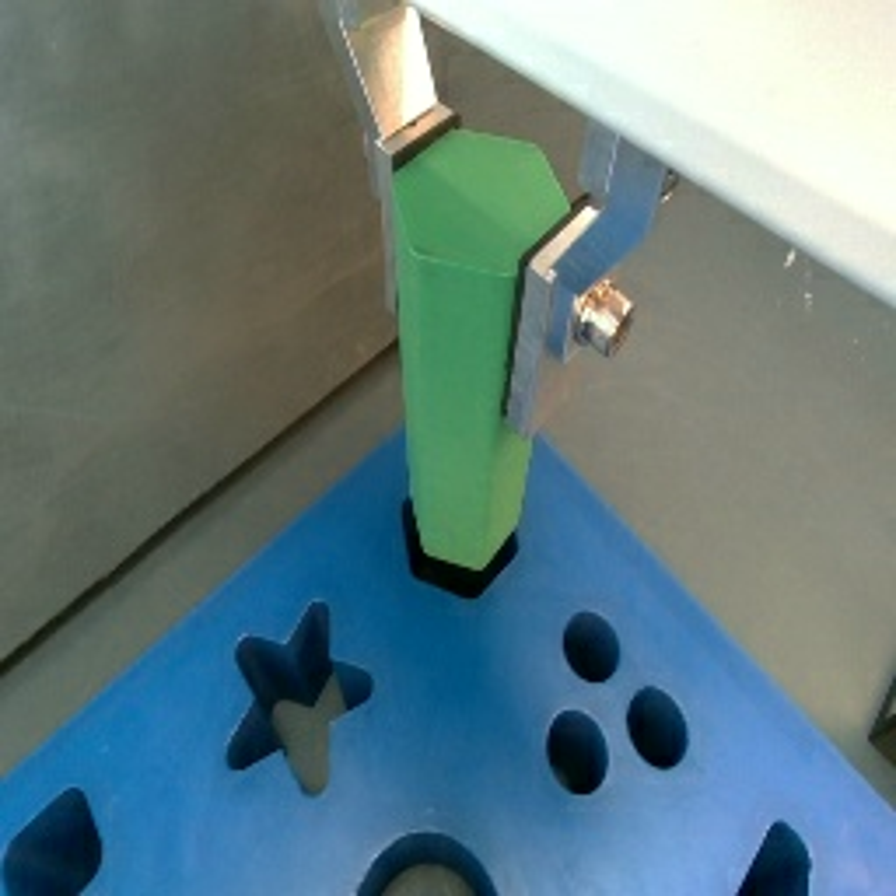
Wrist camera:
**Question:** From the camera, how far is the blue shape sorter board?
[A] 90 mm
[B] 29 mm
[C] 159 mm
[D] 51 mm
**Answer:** C

